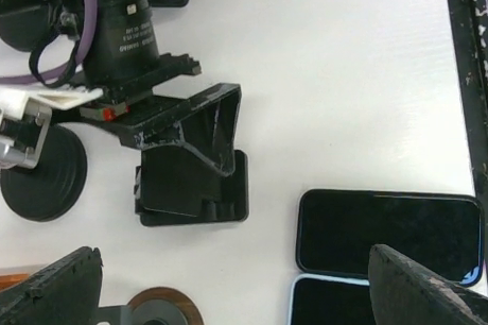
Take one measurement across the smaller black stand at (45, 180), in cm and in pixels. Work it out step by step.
Real size ≈ 10.8 cm
Edge pixels: (12, 209), (83, 148)
Apparent size = √((83 - 12)² + (209 - 148)²) = 94 px
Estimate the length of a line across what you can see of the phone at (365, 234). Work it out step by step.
Real size ≈ 14.8 cm
Edge pixels: (298, 230), (481, 241)
Apparent size = √((481 - 298)² + (241 - 230)²) = 183 px
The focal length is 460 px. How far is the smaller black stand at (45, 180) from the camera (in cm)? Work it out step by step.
Distance = focal length × real size / apparent size = 460 × 10.8 / 94 = 52.9 cm
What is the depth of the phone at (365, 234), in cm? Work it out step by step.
Distance = focal length × real size / apparent size = 460 × 14.8 / 183 = 37.2 cm
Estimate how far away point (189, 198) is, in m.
0.394
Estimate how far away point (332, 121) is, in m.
0.427
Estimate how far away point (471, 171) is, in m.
0.383
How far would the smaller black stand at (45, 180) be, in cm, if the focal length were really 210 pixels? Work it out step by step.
Distance = focal length × real size / apparent size = 210 × 10.8 / 94 = 24.1 cm
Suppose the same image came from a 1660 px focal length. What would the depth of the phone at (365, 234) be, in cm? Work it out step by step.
Distance = focal length × real size / apparent size = 1660 × 14.8 / 183 = 134.3 cm
